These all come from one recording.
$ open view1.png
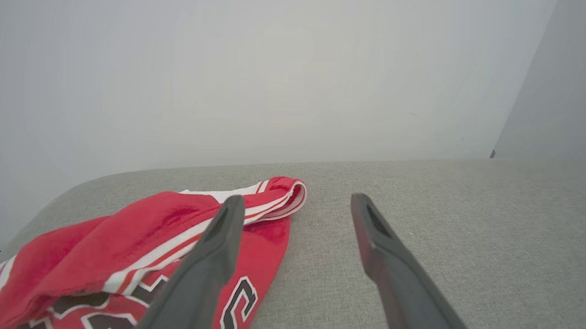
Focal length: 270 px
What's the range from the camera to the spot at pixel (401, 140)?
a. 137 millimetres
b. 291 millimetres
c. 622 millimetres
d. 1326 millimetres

c.

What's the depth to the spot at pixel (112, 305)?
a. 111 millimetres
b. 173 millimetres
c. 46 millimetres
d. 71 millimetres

b.

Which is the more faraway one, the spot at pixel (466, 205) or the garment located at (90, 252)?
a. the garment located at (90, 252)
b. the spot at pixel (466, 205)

b.

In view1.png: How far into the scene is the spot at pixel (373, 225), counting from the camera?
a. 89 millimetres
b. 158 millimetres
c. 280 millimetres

a.

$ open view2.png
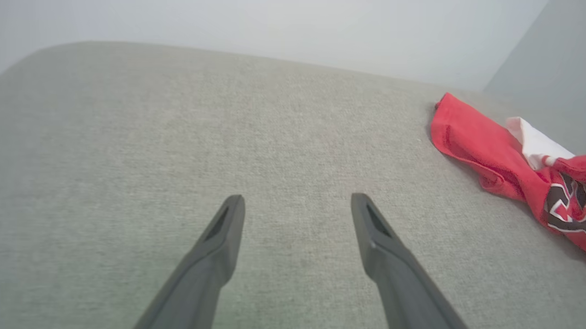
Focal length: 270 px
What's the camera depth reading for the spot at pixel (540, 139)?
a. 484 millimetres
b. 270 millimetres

b.

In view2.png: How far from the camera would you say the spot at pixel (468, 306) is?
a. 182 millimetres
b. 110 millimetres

a.

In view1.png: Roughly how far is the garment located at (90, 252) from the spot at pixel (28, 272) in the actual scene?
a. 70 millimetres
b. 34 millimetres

b.

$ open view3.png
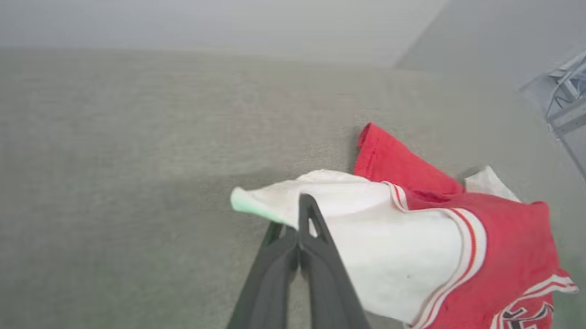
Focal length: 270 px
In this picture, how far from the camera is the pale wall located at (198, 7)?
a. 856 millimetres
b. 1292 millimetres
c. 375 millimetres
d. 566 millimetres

c.

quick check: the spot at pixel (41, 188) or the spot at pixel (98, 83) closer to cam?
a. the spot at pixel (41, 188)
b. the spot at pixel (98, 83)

a.

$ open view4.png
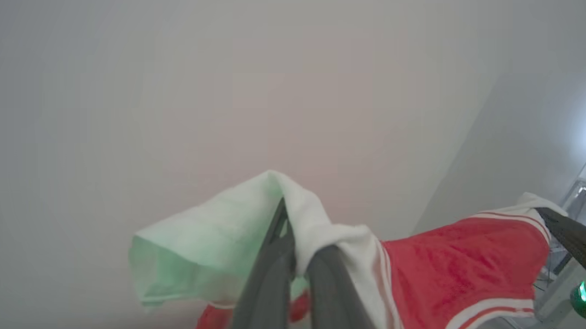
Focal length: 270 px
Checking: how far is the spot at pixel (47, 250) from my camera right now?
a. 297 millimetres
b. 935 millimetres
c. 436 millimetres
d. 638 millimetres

a.

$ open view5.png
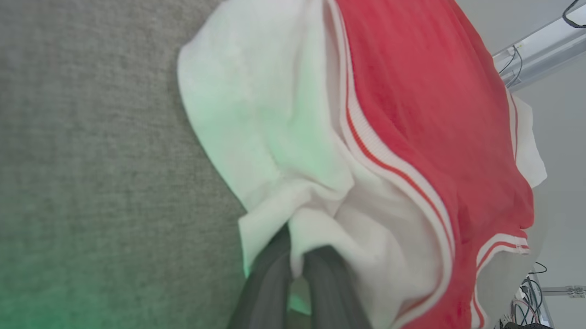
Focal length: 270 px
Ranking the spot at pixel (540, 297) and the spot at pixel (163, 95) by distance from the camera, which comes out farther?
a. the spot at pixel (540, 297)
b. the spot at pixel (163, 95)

a.

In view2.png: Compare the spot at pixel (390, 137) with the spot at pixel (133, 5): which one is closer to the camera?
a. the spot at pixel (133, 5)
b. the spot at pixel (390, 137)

b.

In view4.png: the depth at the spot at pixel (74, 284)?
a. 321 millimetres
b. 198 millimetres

a.

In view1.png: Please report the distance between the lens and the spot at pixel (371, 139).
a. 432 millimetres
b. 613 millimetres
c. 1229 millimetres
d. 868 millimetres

b.

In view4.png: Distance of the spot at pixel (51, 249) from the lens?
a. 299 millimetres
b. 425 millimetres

a.

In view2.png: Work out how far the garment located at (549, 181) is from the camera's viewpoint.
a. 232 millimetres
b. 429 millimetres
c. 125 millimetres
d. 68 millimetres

a.

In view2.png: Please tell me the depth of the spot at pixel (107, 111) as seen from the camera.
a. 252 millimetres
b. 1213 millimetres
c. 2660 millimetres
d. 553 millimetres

a.

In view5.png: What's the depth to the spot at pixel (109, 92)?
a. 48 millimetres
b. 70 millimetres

b.

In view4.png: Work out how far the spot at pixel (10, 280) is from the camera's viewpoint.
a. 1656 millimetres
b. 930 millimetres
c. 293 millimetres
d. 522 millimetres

c.

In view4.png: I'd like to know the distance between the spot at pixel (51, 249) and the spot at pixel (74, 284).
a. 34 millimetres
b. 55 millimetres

b.

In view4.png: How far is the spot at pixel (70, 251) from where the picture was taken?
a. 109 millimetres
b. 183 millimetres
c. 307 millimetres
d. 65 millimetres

c.

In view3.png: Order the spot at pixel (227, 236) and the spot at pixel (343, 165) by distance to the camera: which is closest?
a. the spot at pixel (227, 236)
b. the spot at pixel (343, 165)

a.

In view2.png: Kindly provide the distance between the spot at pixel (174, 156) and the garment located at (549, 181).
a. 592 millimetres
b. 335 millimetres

b.

